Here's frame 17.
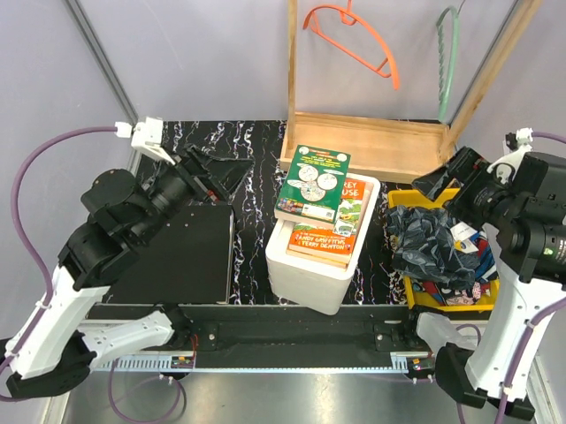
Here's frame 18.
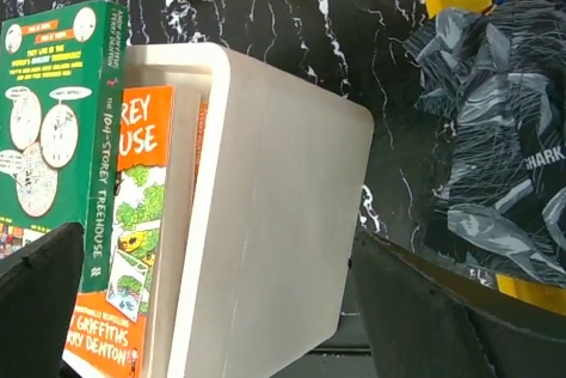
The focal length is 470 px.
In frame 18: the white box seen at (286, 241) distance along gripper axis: 12.4 cm
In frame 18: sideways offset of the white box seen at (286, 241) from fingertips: 5.8 cm to the right
